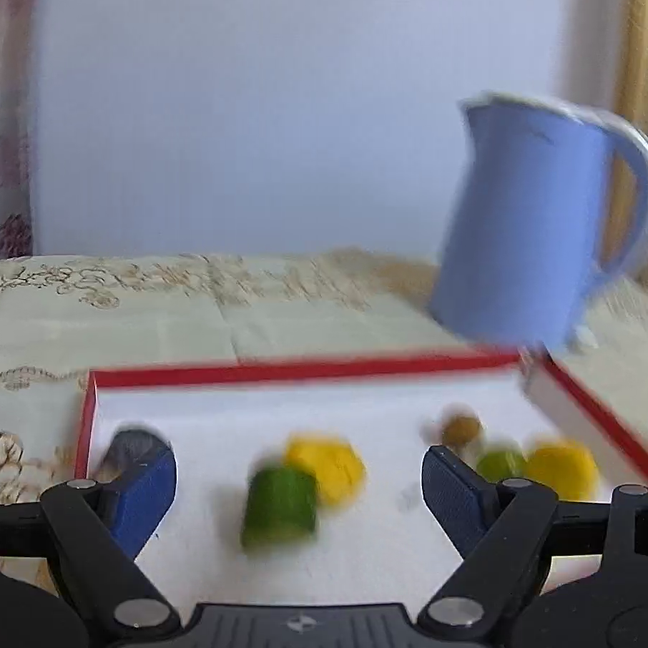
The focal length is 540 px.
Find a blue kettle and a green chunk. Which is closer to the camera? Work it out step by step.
Blue kettle: pixel (521, 272), depth: about 44.7 cm
Green chunk: pixel (282, 492), depth: about 22.2 cm
Compare the depths: 22.2 < 44.7
Answer: green chunk
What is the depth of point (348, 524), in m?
0.26
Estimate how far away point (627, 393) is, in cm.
41.6
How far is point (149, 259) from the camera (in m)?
0.57
